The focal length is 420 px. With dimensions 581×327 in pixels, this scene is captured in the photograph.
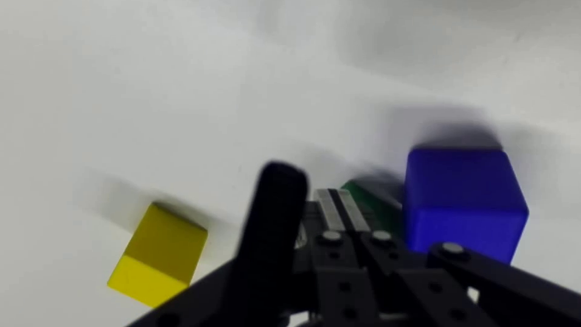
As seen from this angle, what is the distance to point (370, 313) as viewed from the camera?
87mm

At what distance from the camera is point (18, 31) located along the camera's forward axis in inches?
9.04

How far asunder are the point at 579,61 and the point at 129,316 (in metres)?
0.433

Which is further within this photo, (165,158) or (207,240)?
(207,240)

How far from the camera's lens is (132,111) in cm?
25.5

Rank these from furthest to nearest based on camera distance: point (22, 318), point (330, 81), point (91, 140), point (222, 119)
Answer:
point (22, 318) > point (91, 140) > point (222, 119) > point (330, 81)

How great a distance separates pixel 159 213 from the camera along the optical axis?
305 millimetres

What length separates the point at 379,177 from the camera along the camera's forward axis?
0.263 m

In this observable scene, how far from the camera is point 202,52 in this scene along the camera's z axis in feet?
0.734

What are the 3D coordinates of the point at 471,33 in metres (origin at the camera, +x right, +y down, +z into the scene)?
(0.083, -0.060, 0.202)

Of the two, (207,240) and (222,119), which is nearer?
(222,119)

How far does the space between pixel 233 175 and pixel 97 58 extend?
0.111 meters

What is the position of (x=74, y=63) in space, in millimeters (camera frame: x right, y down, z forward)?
(-129, -60, 238)

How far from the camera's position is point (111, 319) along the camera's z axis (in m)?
0.443

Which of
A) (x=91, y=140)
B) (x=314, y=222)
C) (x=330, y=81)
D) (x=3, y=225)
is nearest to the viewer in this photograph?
(x=314, y=222)

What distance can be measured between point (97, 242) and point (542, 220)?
1.098 feet

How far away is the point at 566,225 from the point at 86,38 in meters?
0.305

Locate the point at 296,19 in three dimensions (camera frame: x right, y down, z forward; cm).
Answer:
(0.3, -7.1, 20.7)

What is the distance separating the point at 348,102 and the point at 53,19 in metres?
0.171

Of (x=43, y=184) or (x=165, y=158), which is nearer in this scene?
(x=165, y=158)

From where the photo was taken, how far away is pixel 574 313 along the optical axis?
9.9 centimetres

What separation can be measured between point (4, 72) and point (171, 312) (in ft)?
0.778

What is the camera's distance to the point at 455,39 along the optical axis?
0.673 ft
